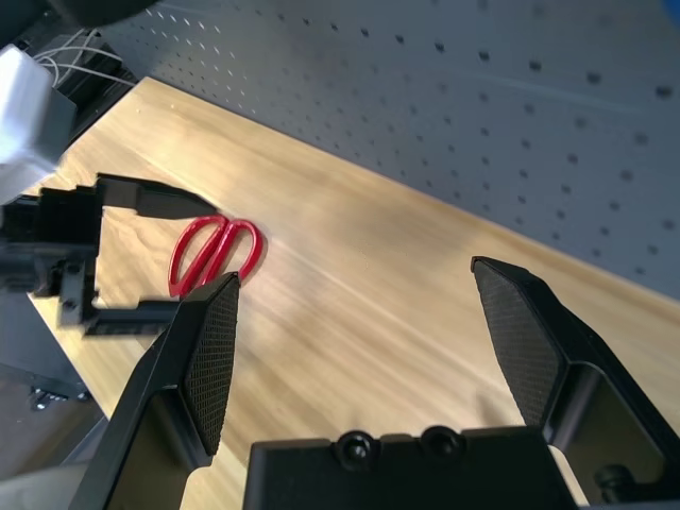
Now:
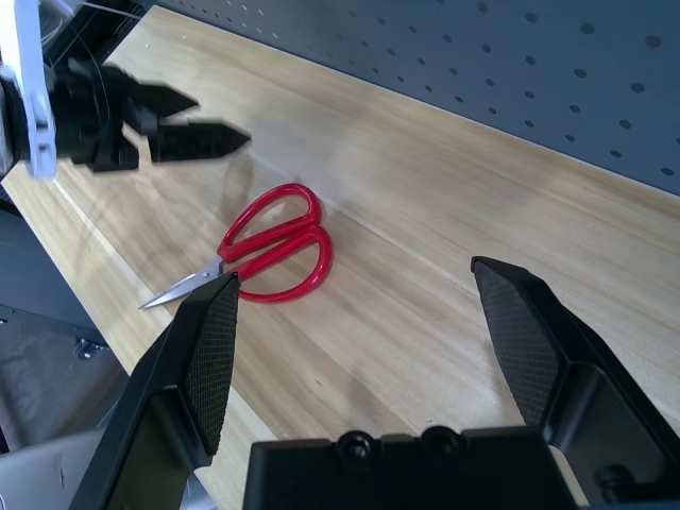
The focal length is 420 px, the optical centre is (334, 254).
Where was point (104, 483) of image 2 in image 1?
on the gripper
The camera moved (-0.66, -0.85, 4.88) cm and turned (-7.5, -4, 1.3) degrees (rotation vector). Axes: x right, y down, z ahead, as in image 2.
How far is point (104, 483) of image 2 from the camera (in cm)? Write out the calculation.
In image 1: it moves with the camera, so can't triangulate
Depth ≈ 6.3 cm
